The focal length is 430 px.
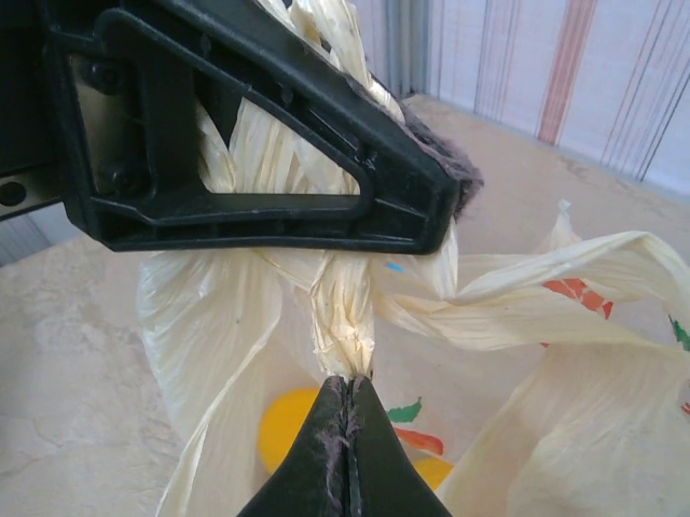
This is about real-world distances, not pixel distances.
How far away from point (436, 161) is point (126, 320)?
0.444 metres

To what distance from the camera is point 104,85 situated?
0.078 m

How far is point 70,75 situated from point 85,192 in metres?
0.024

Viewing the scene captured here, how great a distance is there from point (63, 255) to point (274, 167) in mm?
548

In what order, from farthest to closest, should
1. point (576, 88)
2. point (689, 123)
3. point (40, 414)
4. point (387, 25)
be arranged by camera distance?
1. point (387, 25)
2. point (576, 88)
3. point (689, 123)
4. point (40, 414)

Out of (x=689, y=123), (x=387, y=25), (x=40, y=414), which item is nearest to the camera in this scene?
(x=40, y=414)

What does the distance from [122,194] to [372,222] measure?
0.181ft

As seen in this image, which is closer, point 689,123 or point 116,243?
point 116,243

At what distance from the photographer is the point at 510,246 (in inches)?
17.68

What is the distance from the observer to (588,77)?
0.536 meters

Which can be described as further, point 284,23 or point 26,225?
point 26,225

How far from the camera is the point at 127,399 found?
1.196 ft

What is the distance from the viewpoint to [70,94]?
77 mm

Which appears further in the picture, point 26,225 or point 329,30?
point 26,225

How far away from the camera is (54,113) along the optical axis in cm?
8.3

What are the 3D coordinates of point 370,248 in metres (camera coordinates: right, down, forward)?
(0.005, -0.001, 0.076)

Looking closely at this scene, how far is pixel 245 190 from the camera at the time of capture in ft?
0.315

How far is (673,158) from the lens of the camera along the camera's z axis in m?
0.496

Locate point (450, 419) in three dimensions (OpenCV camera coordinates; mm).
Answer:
(83, 126, 326)

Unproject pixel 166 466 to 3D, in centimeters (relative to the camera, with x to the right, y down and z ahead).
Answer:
(-13.2, 15.9, 31.7)

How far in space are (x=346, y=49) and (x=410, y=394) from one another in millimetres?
313

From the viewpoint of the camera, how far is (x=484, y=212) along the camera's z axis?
19.47 inches
